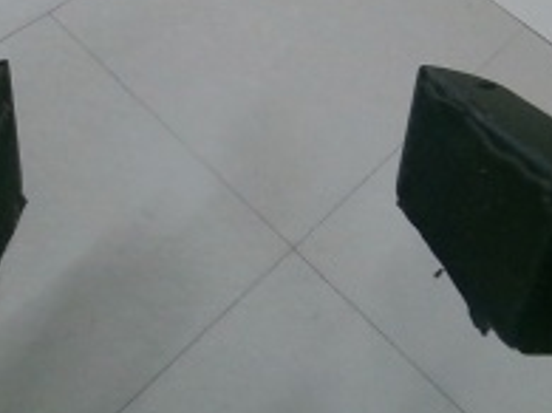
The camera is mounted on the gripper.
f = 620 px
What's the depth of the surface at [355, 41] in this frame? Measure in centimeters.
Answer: It's about 17.7 cm away.
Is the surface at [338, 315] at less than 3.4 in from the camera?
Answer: Nope.
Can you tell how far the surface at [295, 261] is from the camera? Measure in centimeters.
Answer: Its depth is about 14.3 cm.
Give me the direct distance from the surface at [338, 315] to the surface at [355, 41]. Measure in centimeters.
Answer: Roughly 8.0 cm in a straight line.
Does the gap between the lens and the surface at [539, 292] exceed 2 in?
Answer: Yep.
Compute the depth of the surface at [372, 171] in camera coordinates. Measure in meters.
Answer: Roughly 0.159 m from the viewpoint.
